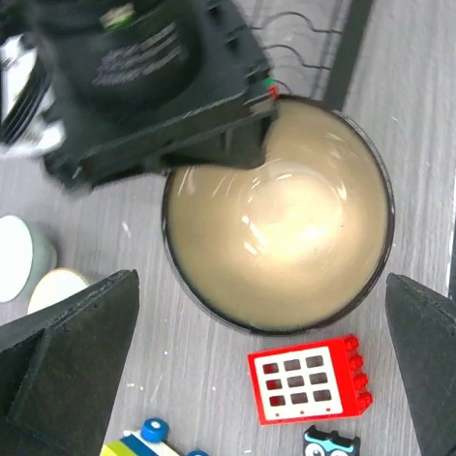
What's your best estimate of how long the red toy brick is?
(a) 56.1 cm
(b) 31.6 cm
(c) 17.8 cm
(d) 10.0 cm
(d) 10.0 cm
